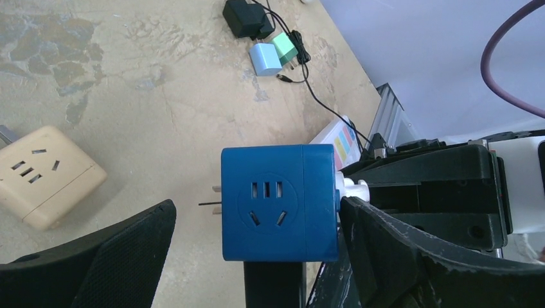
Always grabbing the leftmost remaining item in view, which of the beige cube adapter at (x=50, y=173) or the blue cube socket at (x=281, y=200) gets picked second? The blue cube socket.
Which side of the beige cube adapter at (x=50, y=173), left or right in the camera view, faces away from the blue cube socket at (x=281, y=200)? Left.
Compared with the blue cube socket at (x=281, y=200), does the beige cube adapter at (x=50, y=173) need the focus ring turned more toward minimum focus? No.
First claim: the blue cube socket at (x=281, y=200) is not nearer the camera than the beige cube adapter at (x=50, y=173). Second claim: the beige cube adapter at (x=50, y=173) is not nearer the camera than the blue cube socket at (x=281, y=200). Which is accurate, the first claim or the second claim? The second claim.
